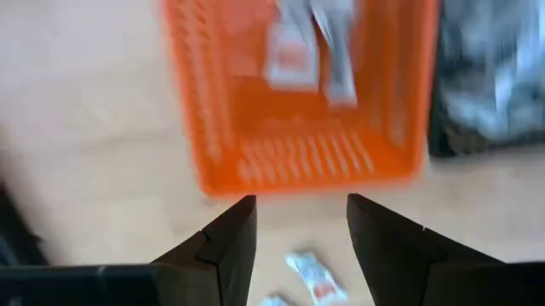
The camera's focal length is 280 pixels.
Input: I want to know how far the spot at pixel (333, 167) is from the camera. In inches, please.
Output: 6.0 in
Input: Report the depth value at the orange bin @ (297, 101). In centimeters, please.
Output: 17.8 cm
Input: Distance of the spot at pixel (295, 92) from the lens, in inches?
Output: 6.9 in
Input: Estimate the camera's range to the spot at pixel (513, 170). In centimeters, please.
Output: 19.6 cm
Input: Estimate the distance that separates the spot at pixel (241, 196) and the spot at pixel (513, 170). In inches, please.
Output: 7.8 in
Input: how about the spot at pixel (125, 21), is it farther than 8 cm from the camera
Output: Yes
